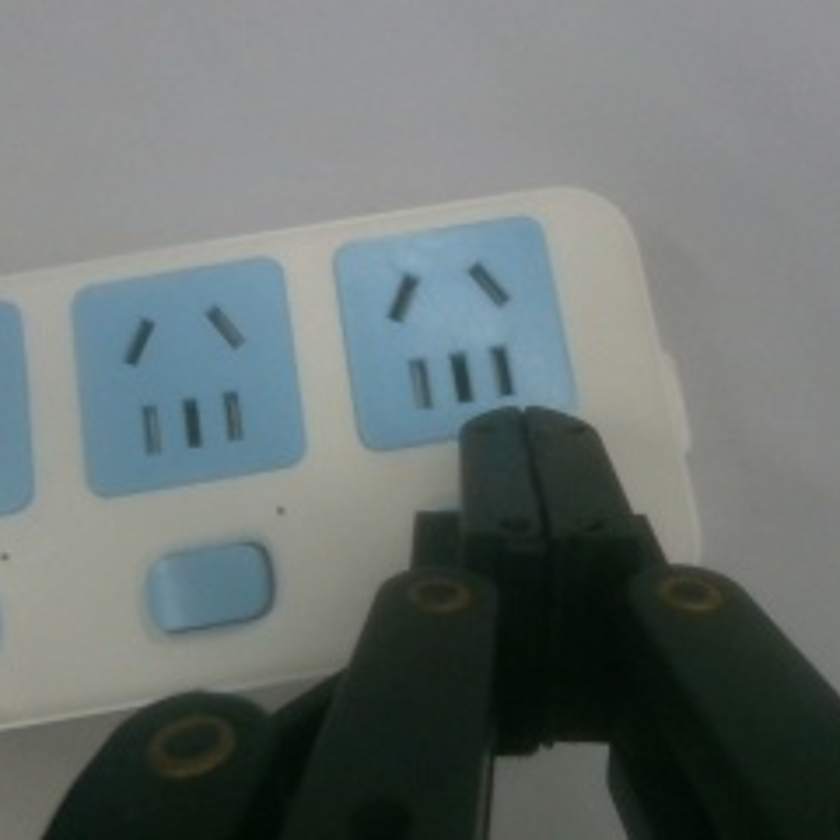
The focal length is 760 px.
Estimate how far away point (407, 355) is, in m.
0.119
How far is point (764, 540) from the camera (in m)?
0.143
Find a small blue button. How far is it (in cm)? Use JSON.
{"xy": [211, 586], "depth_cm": 11.1}
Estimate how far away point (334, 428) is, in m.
0.117
